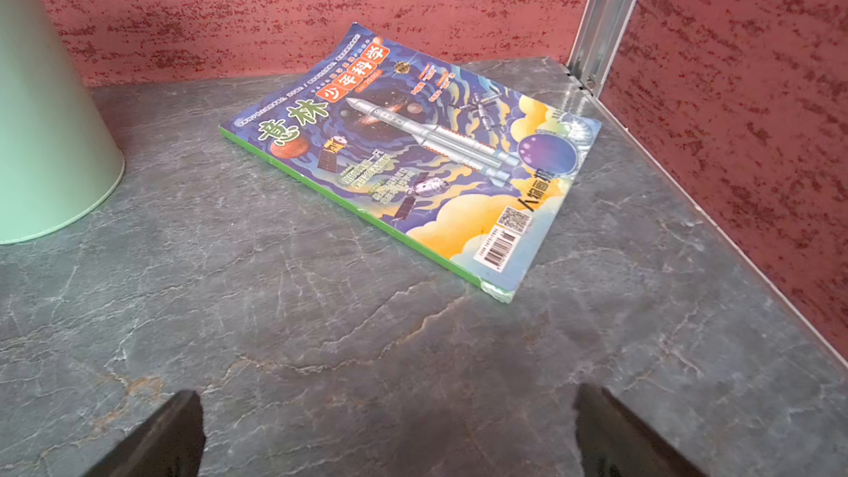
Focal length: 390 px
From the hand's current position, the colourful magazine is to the right.
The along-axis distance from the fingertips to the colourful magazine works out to 22.8 cm.
